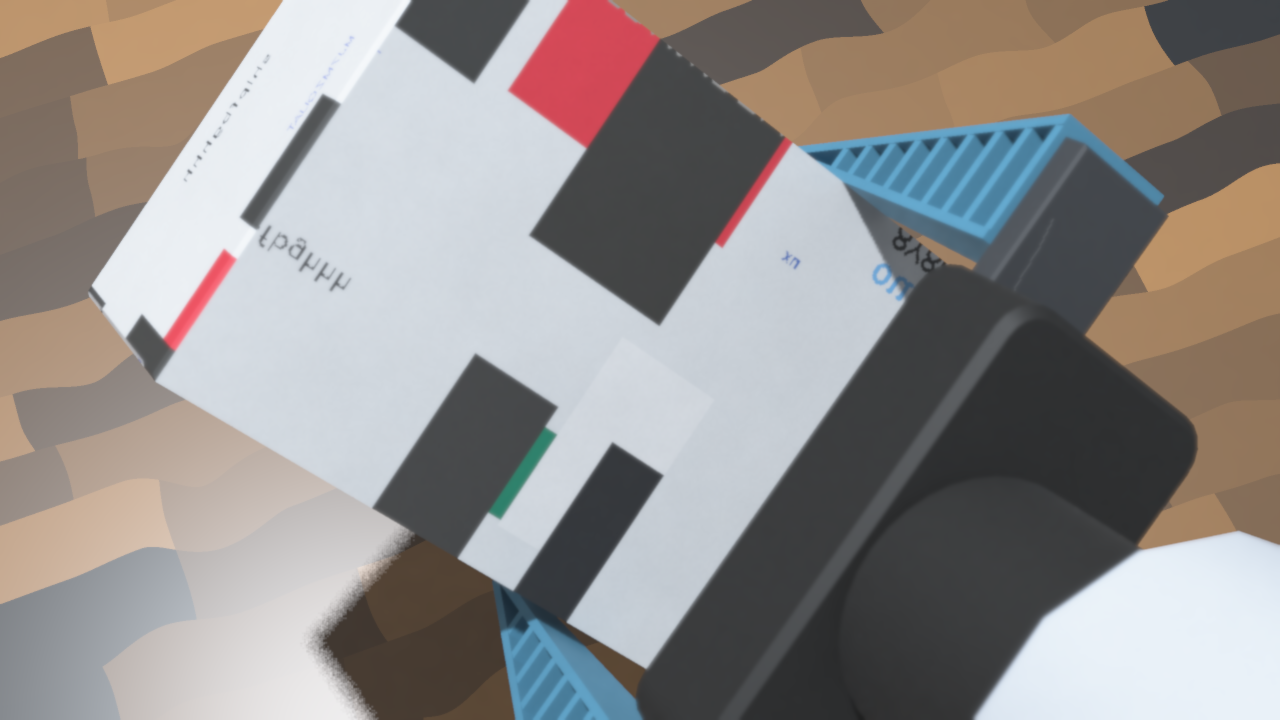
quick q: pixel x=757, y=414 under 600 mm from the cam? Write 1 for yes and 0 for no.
1
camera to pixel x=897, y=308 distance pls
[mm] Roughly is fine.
Depth: 370 mm.
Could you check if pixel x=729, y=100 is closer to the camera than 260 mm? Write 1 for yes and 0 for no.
0
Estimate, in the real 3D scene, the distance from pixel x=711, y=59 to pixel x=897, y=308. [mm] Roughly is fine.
Around 200 mm, point to point.
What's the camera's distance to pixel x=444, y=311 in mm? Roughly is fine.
The camera is 336 mm from pixel x=444, y=311.
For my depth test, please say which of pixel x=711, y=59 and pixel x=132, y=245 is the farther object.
Farther: pixel x=711, y=59
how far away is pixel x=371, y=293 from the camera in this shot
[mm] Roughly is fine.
Depth: 330 mm.
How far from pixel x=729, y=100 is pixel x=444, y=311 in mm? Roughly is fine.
That's roughly 59 mm.
